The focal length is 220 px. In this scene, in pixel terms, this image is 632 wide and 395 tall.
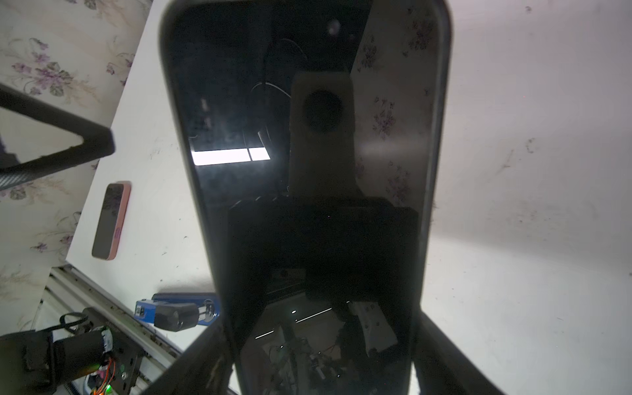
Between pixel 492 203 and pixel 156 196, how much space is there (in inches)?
21.00

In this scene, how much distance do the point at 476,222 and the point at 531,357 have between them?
0.367 ft

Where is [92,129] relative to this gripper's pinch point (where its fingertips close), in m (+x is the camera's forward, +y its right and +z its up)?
(0.040, -0.137, 0.087)

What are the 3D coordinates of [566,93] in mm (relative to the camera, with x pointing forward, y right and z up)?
(211, 235, 91)

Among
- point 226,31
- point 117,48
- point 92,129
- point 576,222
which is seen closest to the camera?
point 226,31

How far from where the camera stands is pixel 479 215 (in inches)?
8.68

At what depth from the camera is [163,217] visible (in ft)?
1.352

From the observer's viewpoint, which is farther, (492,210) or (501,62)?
(501,62)

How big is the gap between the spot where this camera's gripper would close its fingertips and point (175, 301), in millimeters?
337

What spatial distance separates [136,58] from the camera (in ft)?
1.887

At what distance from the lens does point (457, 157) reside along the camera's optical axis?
23.8cm

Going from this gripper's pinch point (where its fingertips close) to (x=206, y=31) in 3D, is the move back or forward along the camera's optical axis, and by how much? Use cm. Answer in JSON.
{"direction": "back", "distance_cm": 4.1}

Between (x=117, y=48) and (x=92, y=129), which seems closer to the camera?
(x=92, y=129)

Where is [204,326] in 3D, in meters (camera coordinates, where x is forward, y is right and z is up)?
(0.329, -0.172, -0.183)

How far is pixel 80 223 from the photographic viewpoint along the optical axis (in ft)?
1.743

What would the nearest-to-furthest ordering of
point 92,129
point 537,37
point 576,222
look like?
point 92,129 < point 576,222 < point 537,37

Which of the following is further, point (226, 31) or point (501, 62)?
point (501, 62)

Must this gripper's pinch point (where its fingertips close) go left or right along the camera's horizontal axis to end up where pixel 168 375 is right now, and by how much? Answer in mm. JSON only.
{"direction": "left", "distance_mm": 41}

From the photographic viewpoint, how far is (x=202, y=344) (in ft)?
0.235

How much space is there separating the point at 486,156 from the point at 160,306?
16.89 inches

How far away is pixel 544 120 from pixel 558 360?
0.652ft

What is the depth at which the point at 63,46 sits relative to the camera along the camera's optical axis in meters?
0.518

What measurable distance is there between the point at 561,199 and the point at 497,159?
0.192 ft

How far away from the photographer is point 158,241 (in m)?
0.405

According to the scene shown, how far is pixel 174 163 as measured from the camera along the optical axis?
429mm

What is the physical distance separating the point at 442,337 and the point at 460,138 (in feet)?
0.730

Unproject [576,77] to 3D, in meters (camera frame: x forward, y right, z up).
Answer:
(0.211, 0.244, 0.105)
